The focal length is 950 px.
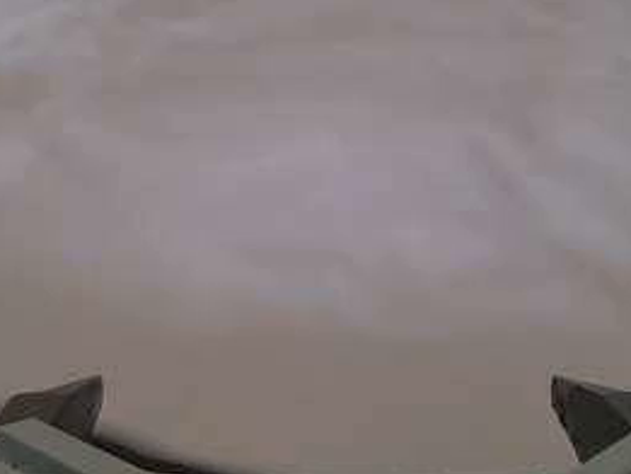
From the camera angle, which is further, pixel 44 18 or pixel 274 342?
pixel 44 18

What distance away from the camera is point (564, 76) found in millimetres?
519

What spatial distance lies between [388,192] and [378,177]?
1.5 centimetres

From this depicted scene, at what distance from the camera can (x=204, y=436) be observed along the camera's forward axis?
0.27 m

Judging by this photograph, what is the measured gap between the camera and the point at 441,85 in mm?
520

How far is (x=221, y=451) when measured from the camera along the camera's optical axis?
0.27 m

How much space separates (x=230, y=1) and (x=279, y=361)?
0.53 metres

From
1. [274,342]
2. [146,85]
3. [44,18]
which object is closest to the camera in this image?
[274,342]

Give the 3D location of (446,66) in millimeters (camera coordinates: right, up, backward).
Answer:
(76, 100, -555)

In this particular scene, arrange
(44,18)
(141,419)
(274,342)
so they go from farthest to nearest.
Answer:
(44,18)
(274,342)
(141,419)

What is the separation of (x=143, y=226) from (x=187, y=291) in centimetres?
5.6

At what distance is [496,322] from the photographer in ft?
1.03

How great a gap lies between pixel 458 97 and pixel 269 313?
22.0 centimetres

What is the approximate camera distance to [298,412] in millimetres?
280

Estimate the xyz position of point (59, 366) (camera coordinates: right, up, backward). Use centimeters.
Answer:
(-8.2, -4.1, -30.6)

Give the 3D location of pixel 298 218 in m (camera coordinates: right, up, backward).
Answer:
(-0.007, 0.008, -0.385)

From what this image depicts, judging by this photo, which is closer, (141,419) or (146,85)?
(141,419)

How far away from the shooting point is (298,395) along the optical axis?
0.942 feet

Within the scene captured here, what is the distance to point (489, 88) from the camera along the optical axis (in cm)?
51.1

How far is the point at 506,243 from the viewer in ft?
1.18

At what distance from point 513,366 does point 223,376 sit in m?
0.09

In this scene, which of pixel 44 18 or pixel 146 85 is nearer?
pixel 146 85

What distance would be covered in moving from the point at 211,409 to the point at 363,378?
0.05 meters
